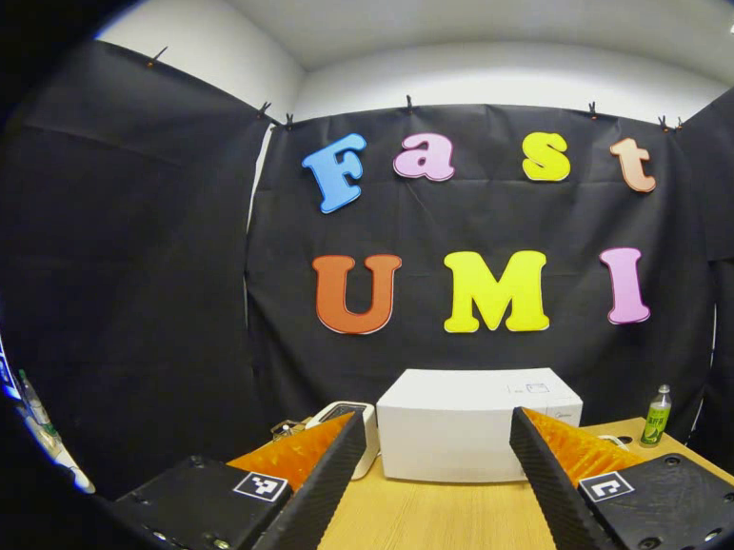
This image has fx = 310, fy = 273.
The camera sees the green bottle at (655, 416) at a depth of 404 mm.
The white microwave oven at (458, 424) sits 487 mm from the camera.
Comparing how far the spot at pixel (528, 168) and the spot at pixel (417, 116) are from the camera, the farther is the spot at pixel (417, 116).
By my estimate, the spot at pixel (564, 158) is 889 mm from the camera.
